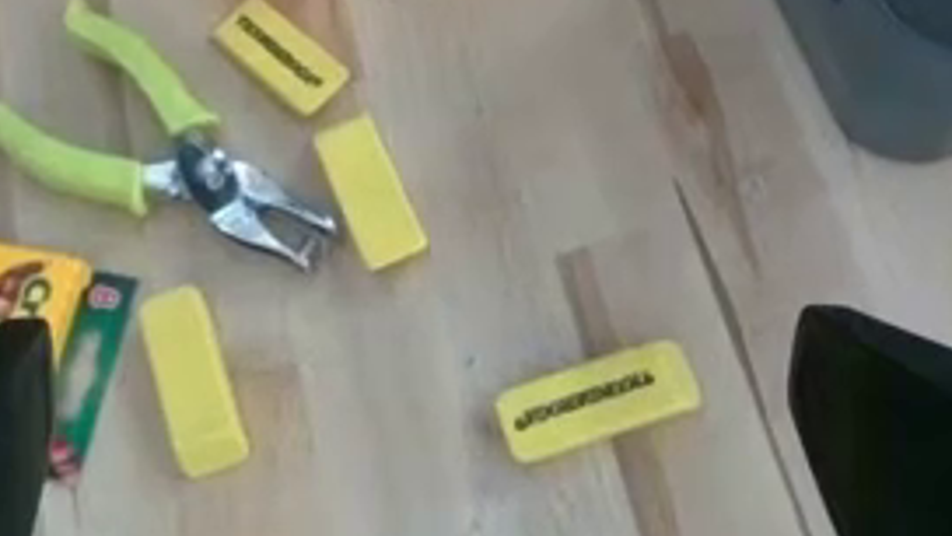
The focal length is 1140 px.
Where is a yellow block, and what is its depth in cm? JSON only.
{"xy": [631, 387], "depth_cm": 33.3}
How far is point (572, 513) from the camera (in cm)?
33.2
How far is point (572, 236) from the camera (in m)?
0.364
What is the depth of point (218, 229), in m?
0.374
